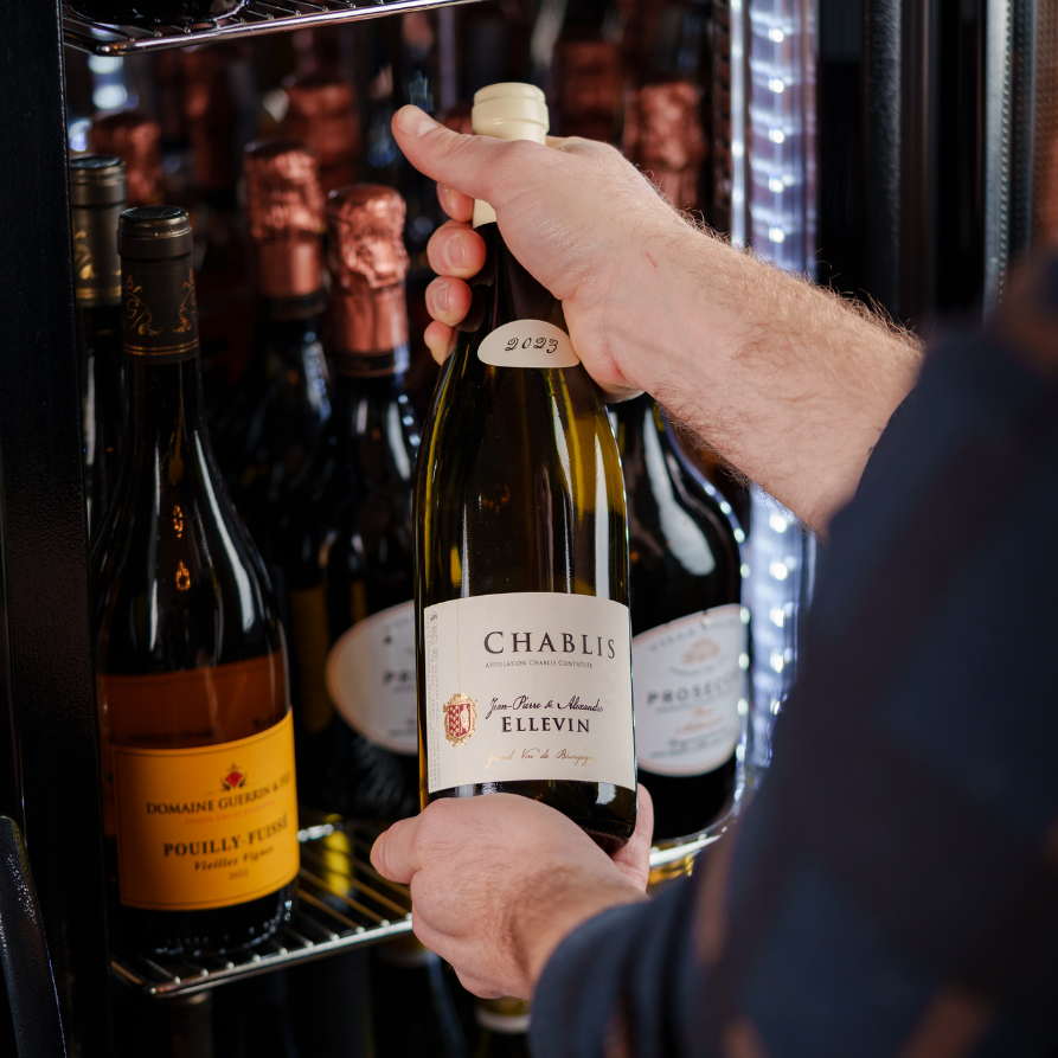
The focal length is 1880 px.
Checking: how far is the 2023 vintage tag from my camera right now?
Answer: ~767 mm
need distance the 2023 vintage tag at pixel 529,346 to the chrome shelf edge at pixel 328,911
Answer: ~263 mm
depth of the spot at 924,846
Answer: ~477 mm
